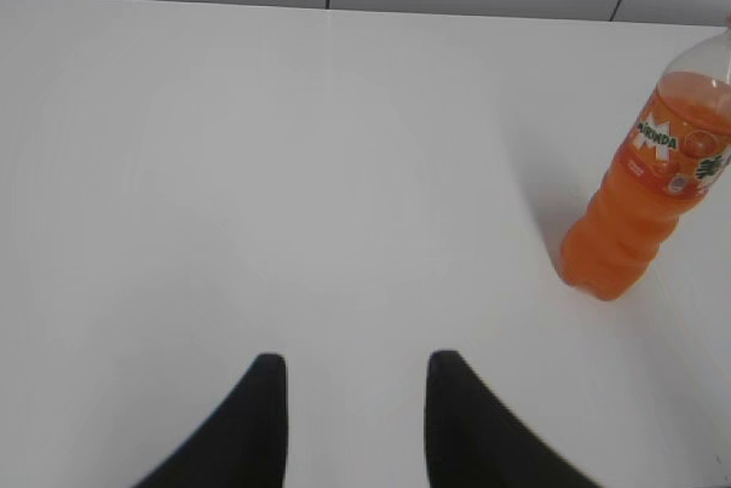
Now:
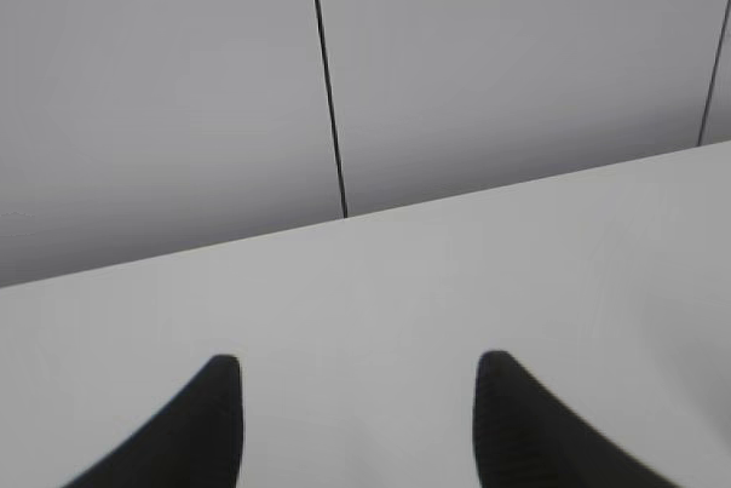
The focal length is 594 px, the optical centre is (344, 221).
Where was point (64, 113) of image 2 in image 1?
out of view
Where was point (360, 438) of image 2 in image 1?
[314, 142]
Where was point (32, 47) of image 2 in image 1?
out of view
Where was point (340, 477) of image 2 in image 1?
[299, 156]
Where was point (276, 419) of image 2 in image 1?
[265, 123]
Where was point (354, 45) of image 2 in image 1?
out of view
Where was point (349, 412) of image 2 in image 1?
[311, 129]
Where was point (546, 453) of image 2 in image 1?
on the gripper
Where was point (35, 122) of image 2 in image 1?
out of view
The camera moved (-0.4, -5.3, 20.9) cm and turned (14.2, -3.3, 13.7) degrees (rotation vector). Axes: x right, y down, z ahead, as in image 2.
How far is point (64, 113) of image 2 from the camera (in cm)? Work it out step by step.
Match in image 1: out of view, so can't triangulate
Depth ≈ 52.8 cm
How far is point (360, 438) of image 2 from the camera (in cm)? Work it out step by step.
Match in image 1: (314, 142)
Lens distortion: small
With the camera's turn undone = (314, 142) rotated by (-14.2, 3.3, -13.7) degrees = (348, 294)
Shift in y = 294 - 438 = -144 px
Pixels from centre = 294 - 221 = 73 px
Depth = (focal length · move down - pixels from centre · move ahead) / shift = (594 · (-5.3) - 73 · 20.9) / (-144) = (-3148.2 - 1525.7) / (-144) = -4673.9 / (-144) = 32.5 cm
